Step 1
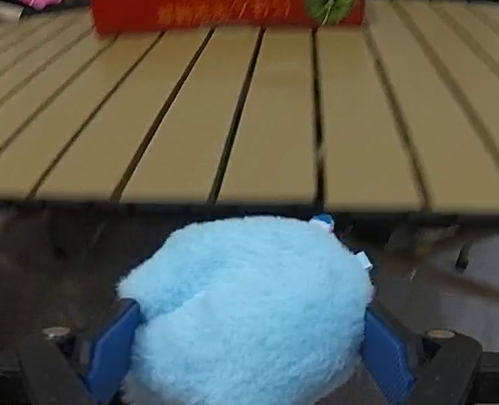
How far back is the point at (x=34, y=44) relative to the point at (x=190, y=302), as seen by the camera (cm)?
49.5 centimetres.

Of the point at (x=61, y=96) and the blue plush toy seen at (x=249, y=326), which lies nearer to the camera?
The blue plush toy seen at (x=249, y=326).

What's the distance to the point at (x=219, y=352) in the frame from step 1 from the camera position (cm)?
11.5 centimetres.

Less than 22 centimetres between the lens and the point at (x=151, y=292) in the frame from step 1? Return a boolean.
True

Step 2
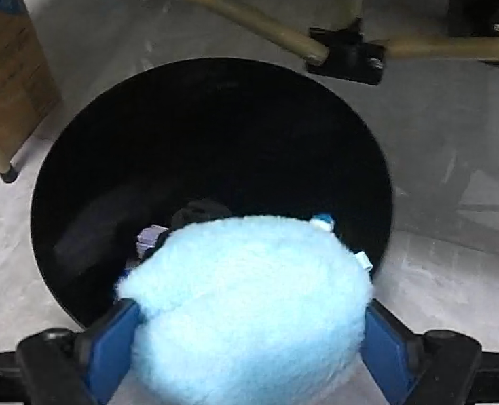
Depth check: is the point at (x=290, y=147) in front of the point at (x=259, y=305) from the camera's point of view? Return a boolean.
False

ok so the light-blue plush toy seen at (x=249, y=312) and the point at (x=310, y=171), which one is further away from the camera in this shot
The point at (x=310, y=171).

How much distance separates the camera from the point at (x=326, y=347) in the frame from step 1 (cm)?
11.8 centimetres.

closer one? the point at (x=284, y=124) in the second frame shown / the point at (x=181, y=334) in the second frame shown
The point at (x=181, y=334) in the second frame shown.

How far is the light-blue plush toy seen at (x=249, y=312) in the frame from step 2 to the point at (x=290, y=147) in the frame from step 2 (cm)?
27.8 centimetres.

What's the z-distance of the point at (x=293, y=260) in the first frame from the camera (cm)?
12.9 centimetres.

